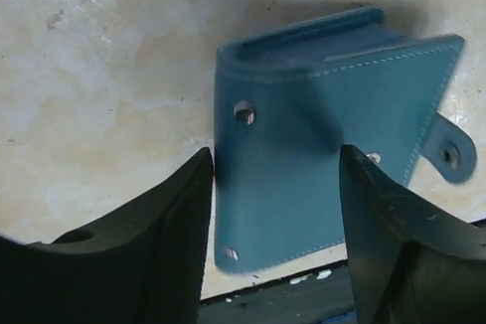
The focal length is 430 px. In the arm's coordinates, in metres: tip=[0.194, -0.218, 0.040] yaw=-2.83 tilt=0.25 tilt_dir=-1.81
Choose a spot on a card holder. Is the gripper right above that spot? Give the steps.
Card holder: at (329, 83)
Where the gripper would land: (279, 155)
Offset right in the image ≈ 0.015 m
Offset up in the image ≈ 0.032 m
Image right, in the arm's axes = (cos(yaw), sin(yaw)) = (cos(-2.83), sin(-2.83)) = (-0.952, -0.307)
Image up, in the arm's axes = (-sin(yaw), cos(yaw)) = (0.307, -0.952)
Move = offset right × image right + offset up × image up = 0.015 × (-0.952, -0.307) + 0.032 × (0.307, -0.952) = (-0.004, -0.035) m
Target = tip + move = (0.194, -0.218) + (-0.004, -0.035) = (0.190, -0.253) m
Length of the move = √((-0.004)² + (-0.035)²) = 0.035 m
Lined up (within 0.02 m)? 0.035 ≥ 0.02, so no
